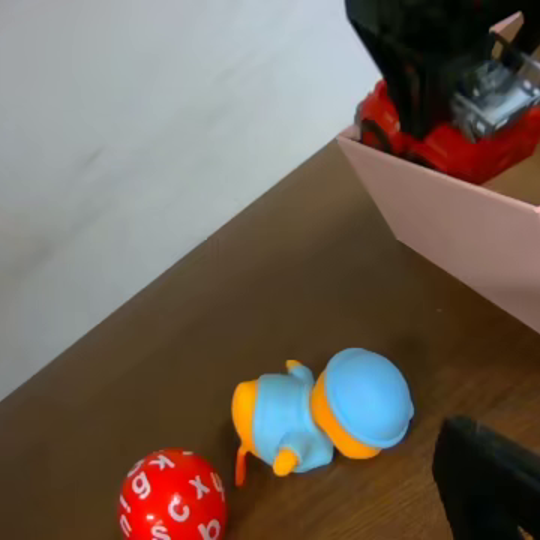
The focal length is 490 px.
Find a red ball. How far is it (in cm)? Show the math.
Pixel: (171, 492)
Endpoints: (122, 494), (224, 494)
Span in pixels = 224 - 122 = 102 px
Physical span ≈ 5.8 cm
Distance = focal length · physical span / span in pixels = 490 · 5.8 / 102 = 27.9 cm
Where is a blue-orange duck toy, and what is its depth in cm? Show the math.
Pixel: (302, 417)
Endpoints: (236, 428), (408, 392)
Span in pixels = √((408 - 236)² + (428 - 392)²) = 176 px
Physical span ≈ 10.1 cm
Distance = focal length · physical span / span in pixels = 490 · 10.1 / 176 = 28.1 cm
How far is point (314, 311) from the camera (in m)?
0.394
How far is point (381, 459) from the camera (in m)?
0.264
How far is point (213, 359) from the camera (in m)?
0.434
